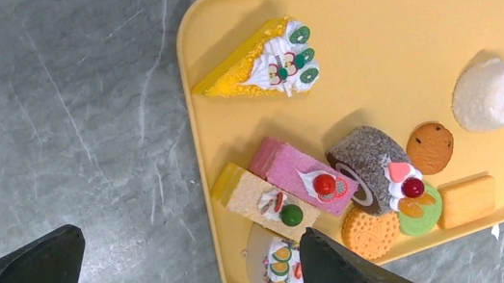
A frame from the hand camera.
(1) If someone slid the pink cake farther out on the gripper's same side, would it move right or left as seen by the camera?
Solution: Right.
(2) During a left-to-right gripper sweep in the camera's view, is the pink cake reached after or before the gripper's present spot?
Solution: After.
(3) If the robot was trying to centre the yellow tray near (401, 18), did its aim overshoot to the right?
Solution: No.
